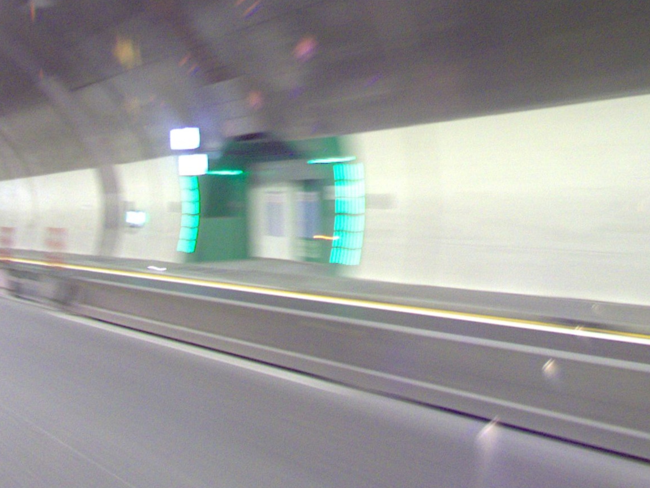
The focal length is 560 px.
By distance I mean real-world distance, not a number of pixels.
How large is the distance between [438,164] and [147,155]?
10.4m

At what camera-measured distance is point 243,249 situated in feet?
52.5

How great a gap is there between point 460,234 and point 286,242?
6.08 m

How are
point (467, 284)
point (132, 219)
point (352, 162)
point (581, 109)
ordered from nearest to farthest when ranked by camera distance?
point (581, 109)
point (467, 284)
point (352, 162)
point (132, 219)

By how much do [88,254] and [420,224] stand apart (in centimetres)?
1424

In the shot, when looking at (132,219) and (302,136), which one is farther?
(132,219)

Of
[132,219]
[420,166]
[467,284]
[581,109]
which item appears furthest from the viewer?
[132,219]

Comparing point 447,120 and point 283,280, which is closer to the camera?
point 447,120

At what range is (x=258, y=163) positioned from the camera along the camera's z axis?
15.5 metres

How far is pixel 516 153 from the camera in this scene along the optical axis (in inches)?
368

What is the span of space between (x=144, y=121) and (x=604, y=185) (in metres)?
12.8

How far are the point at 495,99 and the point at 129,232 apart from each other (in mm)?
13492

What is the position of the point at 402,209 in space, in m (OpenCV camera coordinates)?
(1.56, -0.66, 11.13)

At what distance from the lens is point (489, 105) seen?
9403mm

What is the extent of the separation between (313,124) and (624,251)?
677 centimetres

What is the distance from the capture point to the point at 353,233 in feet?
39.2

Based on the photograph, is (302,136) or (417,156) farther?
(302,136)

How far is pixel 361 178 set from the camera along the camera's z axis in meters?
11.8

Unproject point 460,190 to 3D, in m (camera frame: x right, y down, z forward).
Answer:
(2.49, -0.95, 10.17)

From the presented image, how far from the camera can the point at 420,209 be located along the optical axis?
10828 mm

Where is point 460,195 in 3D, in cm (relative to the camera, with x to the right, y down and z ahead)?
(249, -86, 1019)

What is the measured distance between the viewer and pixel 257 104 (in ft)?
42.9

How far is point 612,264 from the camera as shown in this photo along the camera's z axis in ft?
27.2
